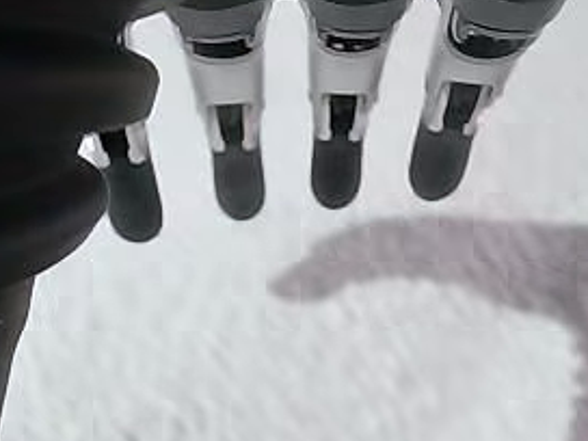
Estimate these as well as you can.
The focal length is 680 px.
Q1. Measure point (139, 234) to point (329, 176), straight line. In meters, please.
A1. They're about 0.048 metres apart.

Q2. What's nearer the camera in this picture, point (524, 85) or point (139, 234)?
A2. Point (139, 234) is in front.

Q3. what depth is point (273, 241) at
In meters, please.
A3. It's roughly 0.230 metres from the lens.

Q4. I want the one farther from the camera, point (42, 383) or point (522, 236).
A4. Point (522, 236) is further away.

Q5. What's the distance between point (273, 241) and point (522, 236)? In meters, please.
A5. Looks like 0.084 metres.

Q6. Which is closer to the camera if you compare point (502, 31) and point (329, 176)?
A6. The closer one is point (502, 31).

